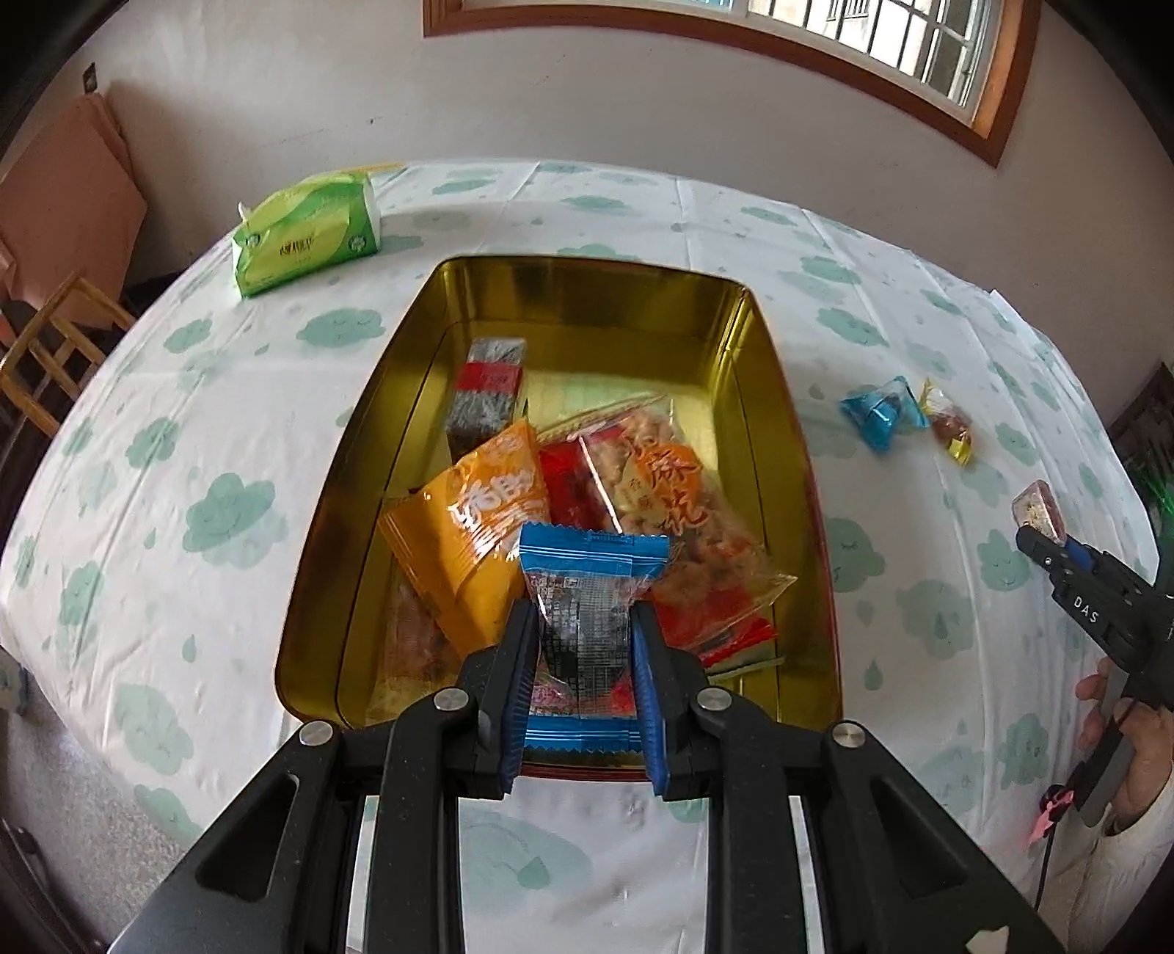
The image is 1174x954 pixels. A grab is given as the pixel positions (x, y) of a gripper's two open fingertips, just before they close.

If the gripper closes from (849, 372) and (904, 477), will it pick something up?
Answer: Yes

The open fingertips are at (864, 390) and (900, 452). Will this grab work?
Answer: Yes

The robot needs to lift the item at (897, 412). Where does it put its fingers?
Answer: [[861, 387], [907, 455]]

